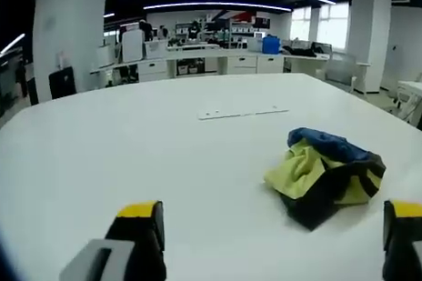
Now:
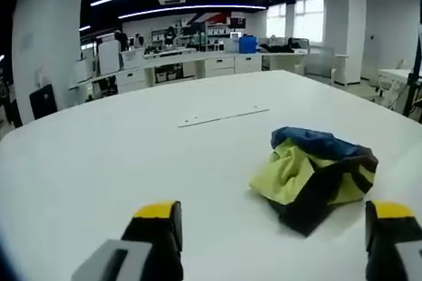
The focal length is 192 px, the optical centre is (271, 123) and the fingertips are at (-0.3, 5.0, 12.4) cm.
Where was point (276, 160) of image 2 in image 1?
[291, 158]
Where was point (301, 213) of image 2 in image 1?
[308, 209]
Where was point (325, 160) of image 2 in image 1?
[336, 162]
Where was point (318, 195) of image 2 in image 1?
[326, 194]
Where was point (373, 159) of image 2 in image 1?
[381, 165]
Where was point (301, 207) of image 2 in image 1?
[309, 203]
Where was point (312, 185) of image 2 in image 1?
[321, 183]
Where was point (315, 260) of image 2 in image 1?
[317, 254]
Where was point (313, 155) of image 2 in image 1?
[325, 157]
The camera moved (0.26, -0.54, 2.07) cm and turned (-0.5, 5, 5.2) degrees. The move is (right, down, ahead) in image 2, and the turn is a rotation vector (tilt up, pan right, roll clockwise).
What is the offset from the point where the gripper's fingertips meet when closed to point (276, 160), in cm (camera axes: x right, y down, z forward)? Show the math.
In image 1: (291, 158)
Lens distortion: small
With the camera's turn undone = (291, 158) rotated by (0.5, -5, -5.2) degrees = (277, 155)
Shift in y = 155 − 160 = -5 px, too small to triangulate
Depth by eye ≈ 34.3 cm
Right of the camera = (x − centre x) × depth / focal length = (276 − 271) × 34.3 / 192 = 0.9 cm
Down from the camera = (y − centre y) × depth / focal length = (160 − 123) × 34.3 / 192 = 6.6 cm
From the fingertips = (right, down, depth) − fingertips = (0.9, 6.6, 34.3) − (-0.3, 5.0, 12.4) = (1.2, 1.6, 21.9) cm
Between the fingers? no
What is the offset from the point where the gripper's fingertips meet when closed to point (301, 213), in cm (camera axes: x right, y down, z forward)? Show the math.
In image 1: (308, 209)
Lens distortion: too large to triangulate
Depth by eye ≈ 24.7 cm
Right of the camera ≈ 4.3 cm
Down from the camera ≈ 12.6 cm
From the fingertips = (right, down, depth) − fingertips = (4.3, 12.6, 24.7) − (-0.3, 5.0, 12.4) = (4.6, 7.6, 12.3) cm
Between the fingers? no
